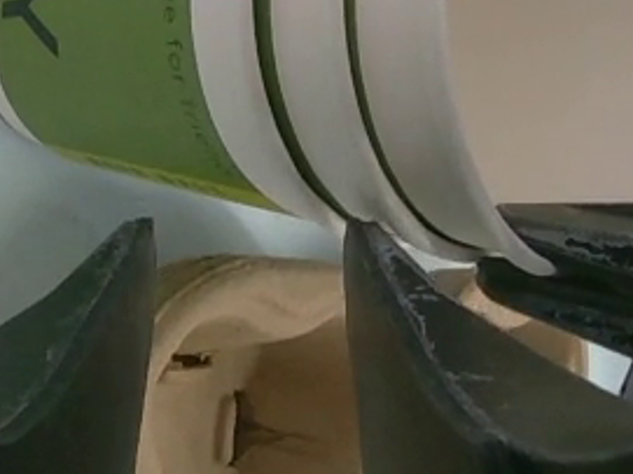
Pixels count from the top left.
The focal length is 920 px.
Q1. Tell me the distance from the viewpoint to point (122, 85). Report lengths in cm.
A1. 16.8 centimetres from the camera.

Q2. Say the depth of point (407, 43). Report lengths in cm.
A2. Point (407, 43) sits about 12.0 centimetres away.

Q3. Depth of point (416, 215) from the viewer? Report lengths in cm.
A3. Depth: 14.3 centimetres.

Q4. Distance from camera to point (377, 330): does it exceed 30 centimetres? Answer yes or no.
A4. no

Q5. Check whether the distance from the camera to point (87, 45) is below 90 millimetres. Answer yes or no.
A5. no

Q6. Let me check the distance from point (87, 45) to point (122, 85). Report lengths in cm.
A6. About 1.3 centimetres apart.

